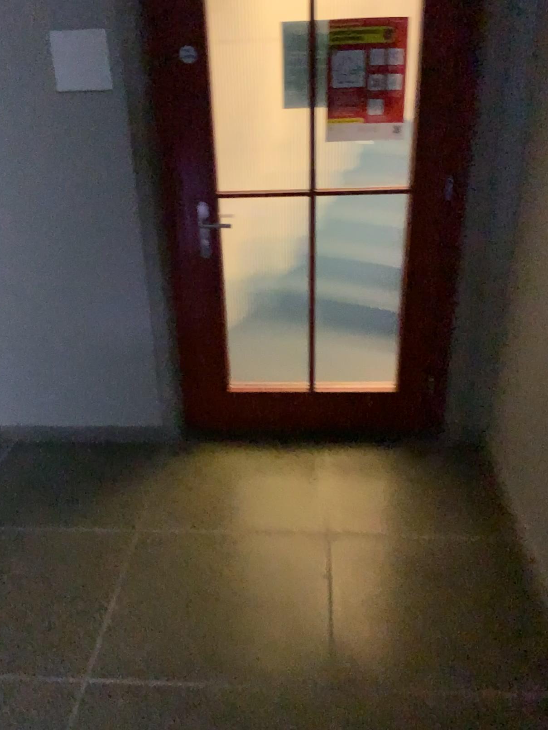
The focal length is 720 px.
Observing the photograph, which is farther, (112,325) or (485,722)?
(112,325)

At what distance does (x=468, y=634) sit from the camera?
225 cm

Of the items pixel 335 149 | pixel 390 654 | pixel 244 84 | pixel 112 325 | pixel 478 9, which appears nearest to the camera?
pixel 390 654

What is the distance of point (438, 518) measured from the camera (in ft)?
9.04

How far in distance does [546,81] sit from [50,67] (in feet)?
5.61

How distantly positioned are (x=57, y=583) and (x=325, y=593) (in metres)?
0.92

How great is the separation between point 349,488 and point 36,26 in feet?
6.89

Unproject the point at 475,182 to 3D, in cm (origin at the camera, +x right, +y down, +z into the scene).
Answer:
(76, -69, 276)

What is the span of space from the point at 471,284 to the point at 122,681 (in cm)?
195

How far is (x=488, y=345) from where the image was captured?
3003mm

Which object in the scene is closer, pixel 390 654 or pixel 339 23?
pixel 390 654

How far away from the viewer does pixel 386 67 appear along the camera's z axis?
8.64 feet

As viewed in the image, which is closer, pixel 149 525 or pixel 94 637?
pixel 94 637

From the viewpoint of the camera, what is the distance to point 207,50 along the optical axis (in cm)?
298

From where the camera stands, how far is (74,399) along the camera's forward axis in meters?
3.27

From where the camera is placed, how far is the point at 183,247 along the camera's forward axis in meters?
2.98

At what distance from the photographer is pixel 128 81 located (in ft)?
8.66

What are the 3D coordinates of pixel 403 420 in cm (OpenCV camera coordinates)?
(59, 25, 329)

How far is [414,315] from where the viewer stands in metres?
3.06

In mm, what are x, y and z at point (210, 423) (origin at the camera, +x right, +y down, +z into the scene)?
(-293, 271, 3321)

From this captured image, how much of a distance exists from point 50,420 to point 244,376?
100 cm

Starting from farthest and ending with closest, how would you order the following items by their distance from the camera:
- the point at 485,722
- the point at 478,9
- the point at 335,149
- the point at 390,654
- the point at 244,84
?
the point at 244,84 > the point at 335,149 > the point at 478,9 > the point at 390,654 > the point at 485,722

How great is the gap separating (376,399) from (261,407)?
1.72 feet
